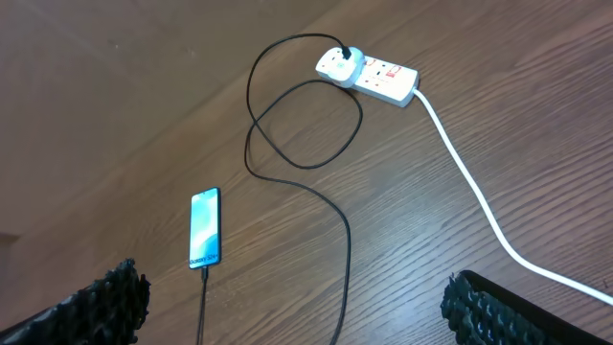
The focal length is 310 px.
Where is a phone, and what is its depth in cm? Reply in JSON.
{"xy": [205, 224], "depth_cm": 63.1}
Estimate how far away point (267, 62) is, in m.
0.743
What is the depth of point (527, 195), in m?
0.410
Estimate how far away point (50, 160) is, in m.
0.787
